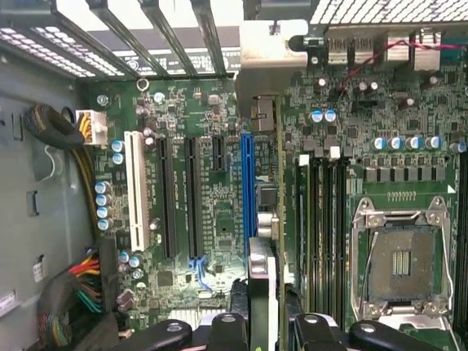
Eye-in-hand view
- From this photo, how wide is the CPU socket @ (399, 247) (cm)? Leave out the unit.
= 7.3
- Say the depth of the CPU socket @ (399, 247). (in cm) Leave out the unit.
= 24.4
